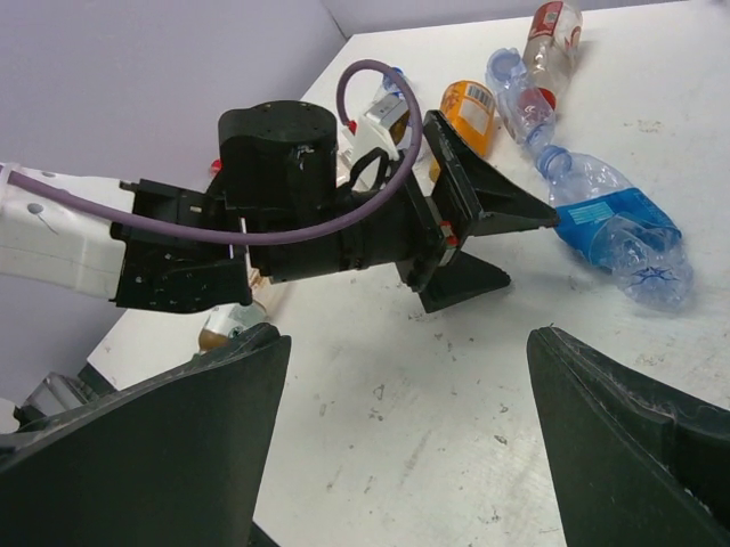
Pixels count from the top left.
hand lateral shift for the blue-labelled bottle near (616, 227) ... Right 15.9 centimeters
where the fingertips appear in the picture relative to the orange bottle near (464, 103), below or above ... Below
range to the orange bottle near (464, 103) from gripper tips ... 44.1 centimeters
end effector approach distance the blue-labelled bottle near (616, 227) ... 19.1 centimeters
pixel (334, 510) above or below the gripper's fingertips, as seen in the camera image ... Below
